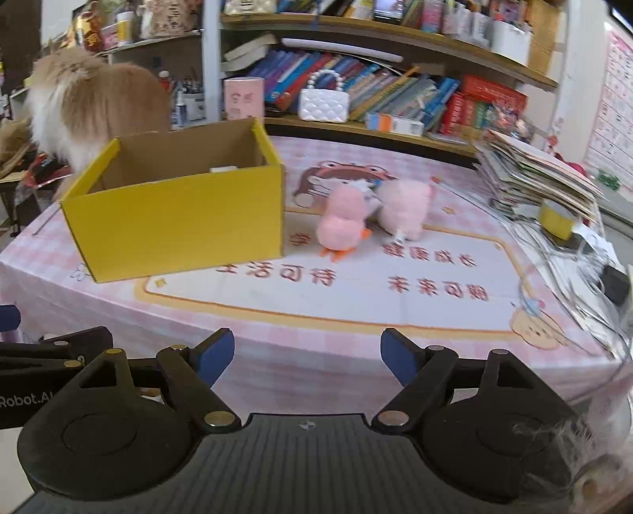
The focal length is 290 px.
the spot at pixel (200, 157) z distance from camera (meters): 0.43
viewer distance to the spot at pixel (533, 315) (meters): 0.30
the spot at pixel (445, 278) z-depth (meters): 0.34
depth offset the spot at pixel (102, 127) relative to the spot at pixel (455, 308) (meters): 0.09
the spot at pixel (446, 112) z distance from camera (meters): 0.67
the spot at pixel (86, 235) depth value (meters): 0.25
